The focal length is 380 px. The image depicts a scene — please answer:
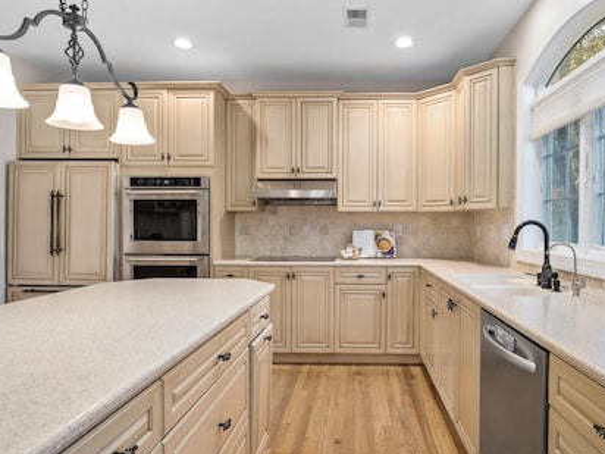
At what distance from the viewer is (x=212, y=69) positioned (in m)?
3.87

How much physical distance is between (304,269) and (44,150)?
255 centimetres

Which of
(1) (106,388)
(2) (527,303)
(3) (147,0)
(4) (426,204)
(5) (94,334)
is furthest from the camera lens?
(4) (426,204)

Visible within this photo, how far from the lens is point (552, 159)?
242 cm

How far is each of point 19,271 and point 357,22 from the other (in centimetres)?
354

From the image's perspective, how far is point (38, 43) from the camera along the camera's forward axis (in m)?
3.52

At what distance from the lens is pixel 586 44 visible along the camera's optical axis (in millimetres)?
2065

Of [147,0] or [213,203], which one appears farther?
[213,203]

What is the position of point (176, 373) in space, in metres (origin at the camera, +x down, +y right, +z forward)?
(0.39, -0.32, 1.05)

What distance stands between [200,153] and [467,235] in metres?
2.70

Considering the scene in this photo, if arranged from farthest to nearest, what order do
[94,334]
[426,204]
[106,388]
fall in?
1. [426,204]
2. [94,334]
3. [106,388]

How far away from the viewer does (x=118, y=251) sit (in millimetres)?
3559

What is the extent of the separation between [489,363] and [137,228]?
10.0ft

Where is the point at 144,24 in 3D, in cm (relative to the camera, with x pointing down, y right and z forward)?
(-154, -116, 308)

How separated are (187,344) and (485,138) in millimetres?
2638

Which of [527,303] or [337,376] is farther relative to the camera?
[337,376]

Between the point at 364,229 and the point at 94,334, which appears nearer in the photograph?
the point at 94,334

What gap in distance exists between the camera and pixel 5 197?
3681 millimetres

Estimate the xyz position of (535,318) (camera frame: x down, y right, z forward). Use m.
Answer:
(0.33, 0.84, 1.26)

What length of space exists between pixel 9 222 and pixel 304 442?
10.5ft

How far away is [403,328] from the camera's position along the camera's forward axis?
3.23 metres

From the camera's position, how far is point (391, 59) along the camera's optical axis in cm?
337

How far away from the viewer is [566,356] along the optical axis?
94 centimetres
